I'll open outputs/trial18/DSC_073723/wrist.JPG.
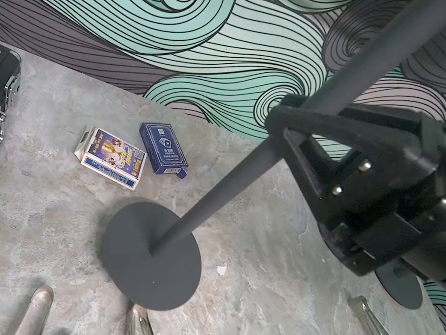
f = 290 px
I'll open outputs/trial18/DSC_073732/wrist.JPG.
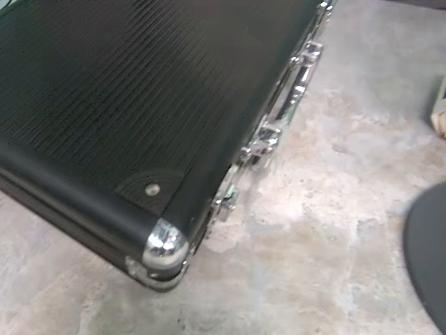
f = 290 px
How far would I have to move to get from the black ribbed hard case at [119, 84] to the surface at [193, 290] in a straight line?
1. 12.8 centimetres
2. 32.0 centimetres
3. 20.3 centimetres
1. 12.8 centimetres
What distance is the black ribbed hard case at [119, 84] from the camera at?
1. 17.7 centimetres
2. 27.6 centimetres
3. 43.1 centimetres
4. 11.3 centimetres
1. 17.7 centimetres
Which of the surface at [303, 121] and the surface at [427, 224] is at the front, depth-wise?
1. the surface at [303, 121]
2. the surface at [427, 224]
2. the surface at [427, 224]
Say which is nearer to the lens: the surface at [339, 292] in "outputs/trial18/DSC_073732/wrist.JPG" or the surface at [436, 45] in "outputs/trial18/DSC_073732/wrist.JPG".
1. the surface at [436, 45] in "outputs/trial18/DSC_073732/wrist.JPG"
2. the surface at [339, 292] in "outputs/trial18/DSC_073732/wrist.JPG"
2. the surface at [339, 292] in "outputs/trial18/DSC_073732/wrist.JPG"
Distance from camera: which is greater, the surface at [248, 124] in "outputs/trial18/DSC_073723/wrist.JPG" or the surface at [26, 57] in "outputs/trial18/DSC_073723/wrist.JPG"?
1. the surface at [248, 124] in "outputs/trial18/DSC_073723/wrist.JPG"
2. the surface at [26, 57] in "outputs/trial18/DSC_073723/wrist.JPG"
1. the surface at [248, 124] in "outputs/trial18/DSC_073723/wrist.JPG"
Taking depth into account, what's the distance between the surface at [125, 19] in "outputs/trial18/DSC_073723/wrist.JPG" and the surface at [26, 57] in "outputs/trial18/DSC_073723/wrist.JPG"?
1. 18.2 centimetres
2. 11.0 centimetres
1. 18.2 centimetres
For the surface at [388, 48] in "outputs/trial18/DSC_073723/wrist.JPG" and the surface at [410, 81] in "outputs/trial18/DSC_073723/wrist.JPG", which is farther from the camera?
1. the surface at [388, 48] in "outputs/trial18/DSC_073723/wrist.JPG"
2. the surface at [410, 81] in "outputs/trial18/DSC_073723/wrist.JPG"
2. the surface at [410, 81] in "outputs/trial18/DSC_073723/wrist.JPG"
